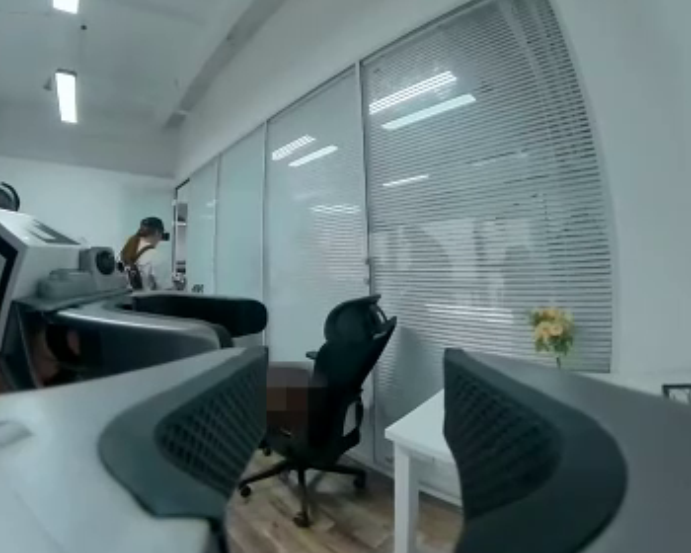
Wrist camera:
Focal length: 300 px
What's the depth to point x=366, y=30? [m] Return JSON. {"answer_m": 1.5}
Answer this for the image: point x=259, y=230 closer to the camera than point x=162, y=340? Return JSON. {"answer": false}
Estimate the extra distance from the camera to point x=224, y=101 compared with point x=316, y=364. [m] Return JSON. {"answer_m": 1.9}
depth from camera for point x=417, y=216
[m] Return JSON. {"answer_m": 1.4}
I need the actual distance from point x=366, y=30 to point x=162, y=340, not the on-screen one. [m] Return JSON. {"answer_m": 2.1}
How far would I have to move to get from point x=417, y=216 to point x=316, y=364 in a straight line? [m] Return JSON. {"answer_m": 0.8}
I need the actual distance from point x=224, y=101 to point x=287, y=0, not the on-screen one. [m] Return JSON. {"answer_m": 1.4}
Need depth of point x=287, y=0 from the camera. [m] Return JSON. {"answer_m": 2.1}
